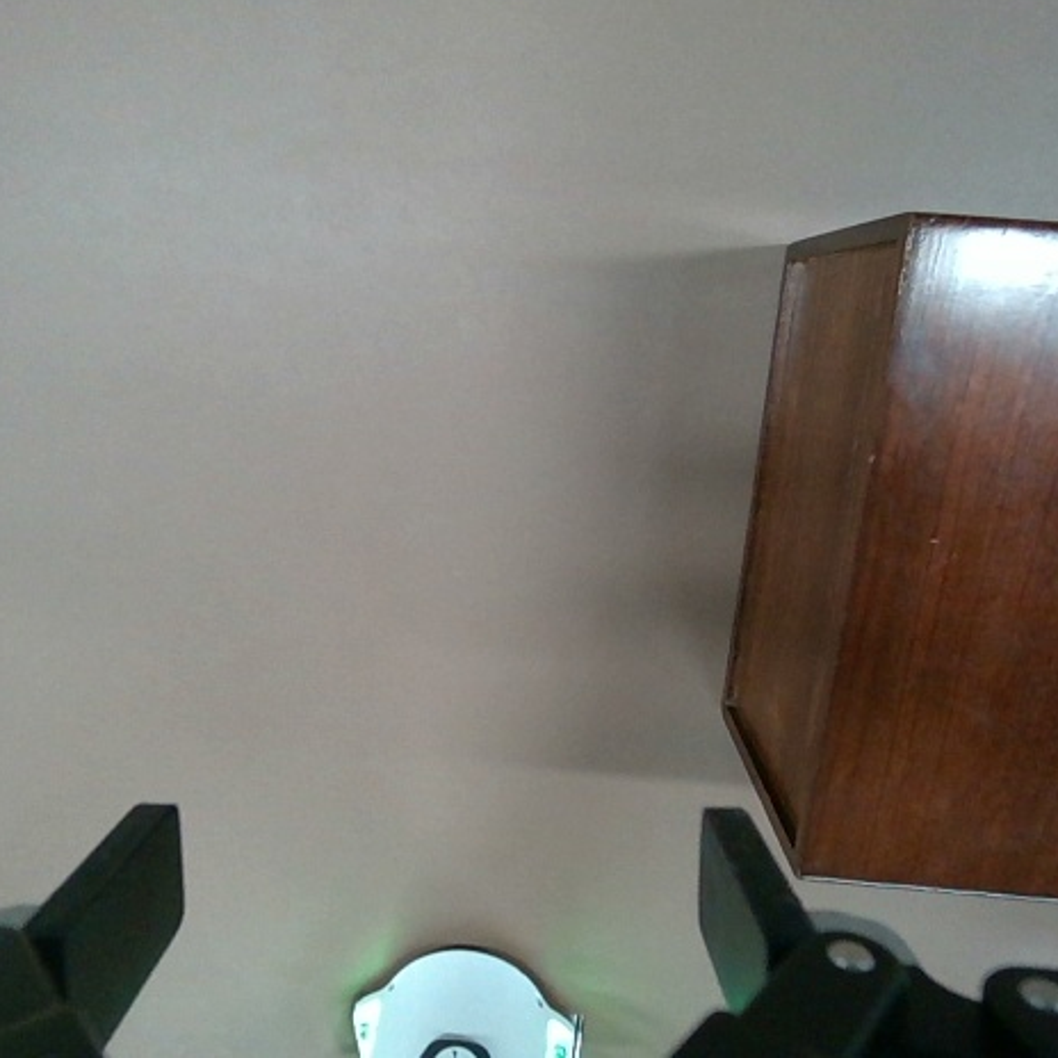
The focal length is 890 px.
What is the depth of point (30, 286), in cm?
63.5
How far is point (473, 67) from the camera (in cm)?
58.6
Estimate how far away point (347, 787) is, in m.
0.71
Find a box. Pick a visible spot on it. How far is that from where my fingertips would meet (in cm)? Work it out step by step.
Where the fingertips would meet: at (439, 854), depth ≈ 16.4 cm
Box: at (1015, 559), depth ≈ 43.0 cm
Ahead = object depth - fingertip depth = 43.0 - 16.4 = 26.6 cm
Right of the fingertips ≈ 26.5 cm
Down from the fingertips ≈ -4.3 cm
Total distance = √(ahead² + right² + down²) = √(26.6² + 26.5² + (-4.3)²) = 37.8 cm
